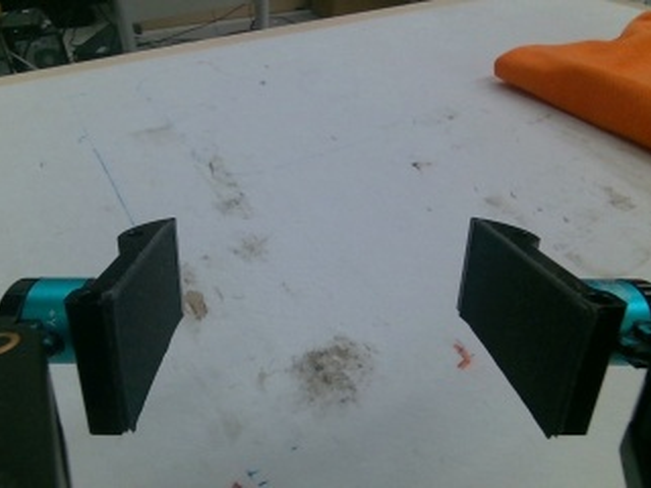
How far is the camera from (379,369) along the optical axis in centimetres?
17.5

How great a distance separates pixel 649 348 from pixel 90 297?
0.304 feet

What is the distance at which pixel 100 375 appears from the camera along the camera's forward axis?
2.76 inches

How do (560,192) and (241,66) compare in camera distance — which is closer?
(560,192)

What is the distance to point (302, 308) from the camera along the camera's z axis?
7.56 inches

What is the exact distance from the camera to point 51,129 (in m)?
0.282

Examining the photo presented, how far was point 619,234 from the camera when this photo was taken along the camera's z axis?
250mm

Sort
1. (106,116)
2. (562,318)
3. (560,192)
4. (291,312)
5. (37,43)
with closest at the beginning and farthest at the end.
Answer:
(562,318) < (291,312) < (560,192) < (106,116) < (37,43)

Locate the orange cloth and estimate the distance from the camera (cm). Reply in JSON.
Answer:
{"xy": [635, 84], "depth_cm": 31.8}

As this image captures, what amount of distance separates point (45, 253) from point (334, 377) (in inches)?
5.89

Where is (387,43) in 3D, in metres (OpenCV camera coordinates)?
(0.061, -0.200, 0.446)

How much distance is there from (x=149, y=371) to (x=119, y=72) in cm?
35.0

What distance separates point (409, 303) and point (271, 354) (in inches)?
2.63

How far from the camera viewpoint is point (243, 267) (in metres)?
0.206

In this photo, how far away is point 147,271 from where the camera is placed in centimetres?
8.4

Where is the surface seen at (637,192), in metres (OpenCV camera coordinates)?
(0.186, -0.031, 0.282)

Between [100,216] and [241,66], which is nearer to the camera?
[100,216]

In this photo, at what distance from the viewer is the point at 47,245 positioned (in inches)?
8.05
